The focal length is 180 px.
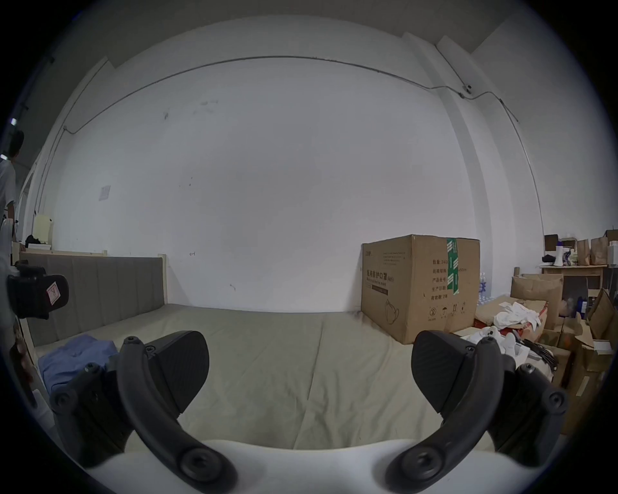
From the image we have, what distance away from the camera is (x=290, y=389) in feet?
1.373

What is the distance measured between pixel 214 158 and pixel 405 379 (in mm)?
1763

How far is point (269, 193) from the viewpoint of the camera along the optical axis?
1.265m

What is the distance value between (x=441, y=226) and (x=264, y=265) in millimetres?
1544

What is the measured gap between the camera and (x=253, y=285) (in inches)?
48.21

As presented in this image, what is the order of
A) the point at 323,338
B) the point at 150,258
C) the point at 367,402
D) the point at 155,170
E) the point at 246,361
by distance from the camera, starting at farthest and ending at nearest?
the point at 155,170
the point at 150,258
the point at 323,338
the point at 246,361
the point at 367,402

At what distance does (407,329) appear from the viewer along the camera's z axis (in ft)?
2.256

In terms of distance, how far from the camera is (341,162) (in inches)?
52.04

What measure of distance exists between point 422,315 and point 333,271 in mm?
695

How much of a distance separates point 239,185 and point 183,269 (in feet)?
2.536

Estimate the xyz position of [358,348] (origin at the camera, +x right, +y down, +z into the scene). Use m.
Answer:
(0.211, 0.432, 0.687)

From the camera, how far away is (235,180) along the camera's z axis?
1247mm

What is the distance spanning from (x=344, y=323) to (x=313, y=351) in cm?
38.6

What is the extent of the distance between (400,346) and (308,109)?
1.831 metres

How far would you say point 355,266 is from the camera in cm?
130.1

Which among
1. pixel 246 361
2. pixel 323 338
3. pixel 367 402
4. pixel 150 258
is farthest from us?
pixel 150 258

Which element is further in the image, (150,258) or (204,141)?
(204,141)

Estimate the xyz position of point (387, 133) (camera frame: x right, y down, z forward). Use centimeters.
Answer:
(72.0, -104.4, 137.0)

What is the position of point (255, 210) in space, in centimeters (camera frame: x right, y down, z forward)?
(-38.1, -26.3, 125.1)

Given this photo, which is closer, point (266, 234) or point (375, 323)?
point (375, 323)

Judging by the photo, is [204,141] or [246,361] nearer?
[246,361]

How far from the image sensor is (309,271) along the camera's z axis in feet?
4.160

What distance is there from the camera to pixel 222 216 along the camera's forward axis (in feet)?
4.023
